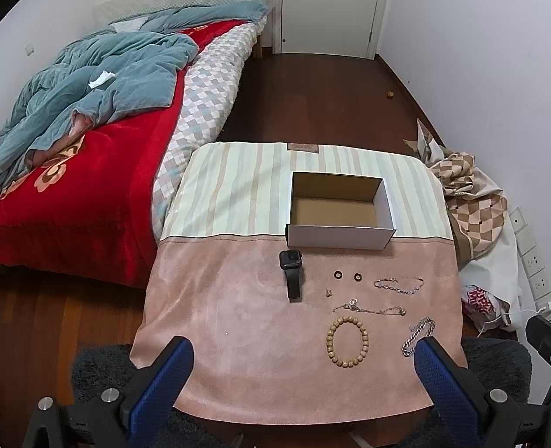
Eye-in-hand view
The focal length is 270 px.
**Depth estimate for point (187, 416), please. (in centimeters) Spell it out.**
thirty centimetres

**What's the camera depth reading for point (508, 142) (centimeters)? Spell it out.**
seventy-four centimetres

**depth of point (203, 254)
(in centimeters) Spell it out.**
forty-eight centimetres

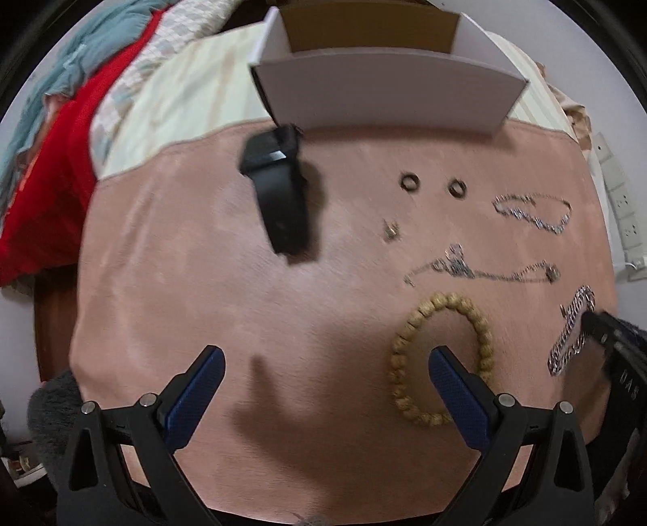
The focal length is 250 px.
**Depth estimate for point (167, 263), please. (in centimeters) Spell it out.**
sixteen centimetres

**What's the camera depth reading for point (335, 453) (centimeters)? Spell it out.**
thirteen centimetres

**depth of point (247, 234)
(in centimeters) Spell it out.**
sixteen centimetres

